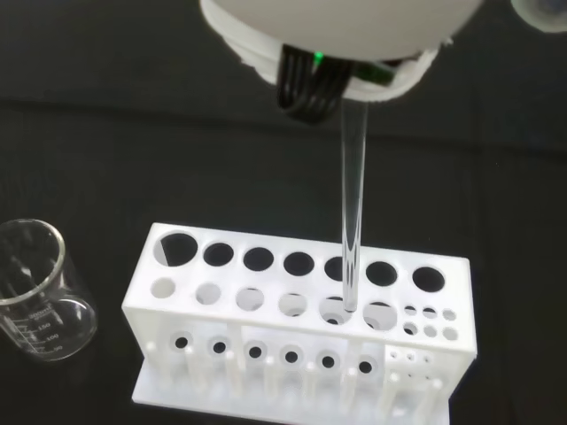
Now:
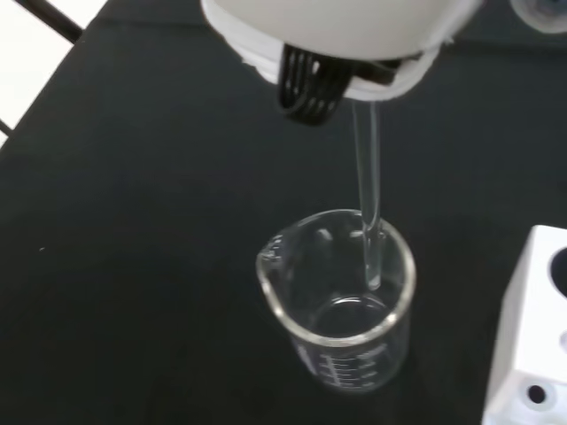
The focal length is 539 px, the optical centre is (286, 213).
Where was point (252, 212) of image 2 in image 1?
out of view
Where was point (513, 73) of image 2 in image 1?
[202, 136]
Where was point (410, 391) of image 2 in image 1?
[96, 353]
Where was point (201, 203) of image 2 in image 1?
out of view
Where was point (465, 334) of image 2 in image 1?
hidden
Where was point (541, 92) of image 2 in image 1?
[218, 148]
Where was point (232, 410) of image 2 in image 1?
out of view
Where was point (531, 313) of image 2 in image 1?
[139, 274]
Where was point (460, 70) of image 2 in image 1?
[166, 133]
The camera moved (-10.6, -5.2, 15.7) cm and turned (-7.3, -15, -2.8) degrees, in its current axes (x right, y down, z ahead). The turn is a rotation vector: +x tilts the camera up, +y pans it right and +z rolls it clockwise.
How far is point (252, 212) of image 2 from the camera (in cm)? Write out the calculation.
In image 1: out of view, so can't triangulate
Estimated depth: about 39.2 cm
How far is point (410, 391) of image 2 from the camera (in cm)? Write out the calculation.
In image 1: (96, 353)
Lens distortion: small
With the camera's turn undone = (96, 353) rotated by (7.3, 15, 2.8) degrees = (243, 270)
Disparity in x = 243 - 410 = -167 px
Pixels from centre = 243 - 286 = -43 px
Depth = (focal length * move right - pixels from centre * move ahead) / disparity = (539 * (-10.6) - (-43) * 15.7) / (-167) = (-5713.4 - (-675.1)) / (-167) = -5038.3 / (-167) = 30.2 cm
